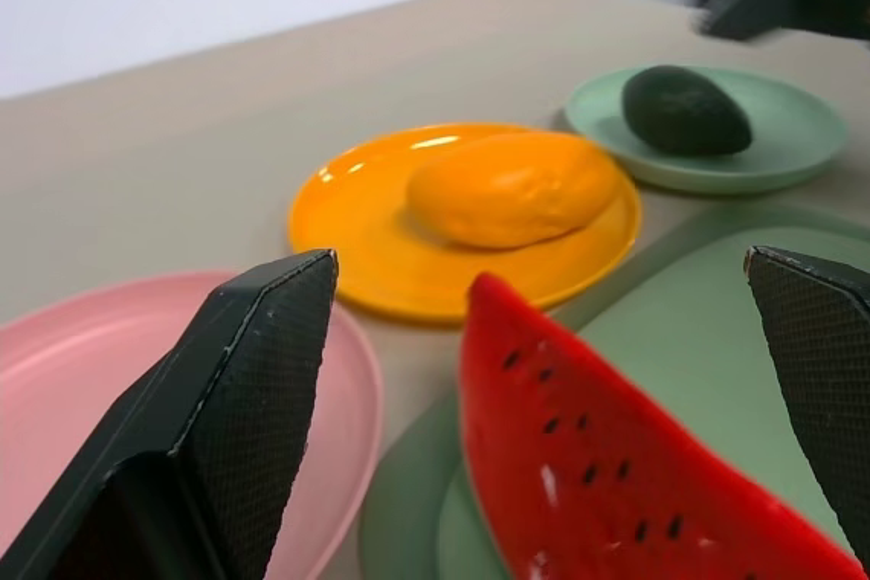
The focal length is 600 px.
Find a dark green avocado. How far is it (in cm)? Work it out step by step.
Location: (686, 112)
Edge pixels: (621, 112), (745, 112)
Apparent span = 745 - 621 = 124 px
Physical span: about 7.8 cm
Depth = focal length * physical span / apparent span = 600 * 7.8 / 124 = 37.7 cm
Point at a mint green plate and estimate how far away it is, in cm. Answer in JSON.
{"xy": [792, 138], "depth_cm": 42.3}
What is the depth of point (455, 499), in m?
0.202
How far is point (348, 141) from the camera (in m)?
0.460
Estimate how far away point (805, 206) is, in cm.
36.1
